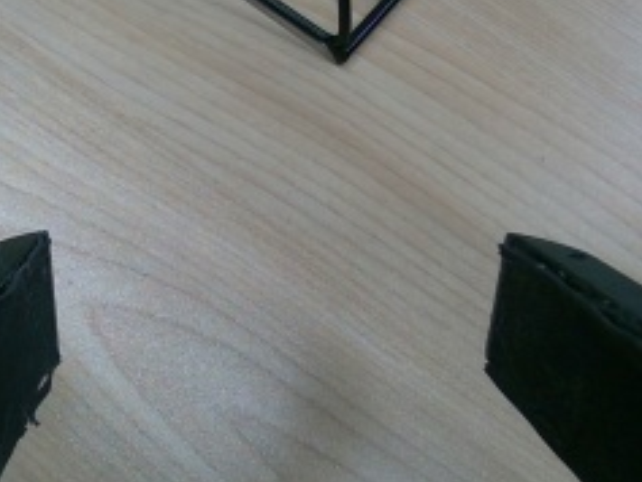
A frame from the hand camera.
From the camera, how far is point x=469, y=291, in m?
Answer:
0.156 m
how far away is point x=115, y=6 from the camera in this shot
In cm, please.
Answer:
15.7 cm
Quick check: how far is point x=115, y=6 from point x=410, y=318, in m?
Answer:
0.116 m
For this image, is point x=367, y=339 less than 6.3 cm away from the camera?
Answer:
no
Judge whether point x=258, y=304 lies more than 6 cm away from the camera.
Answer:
yes
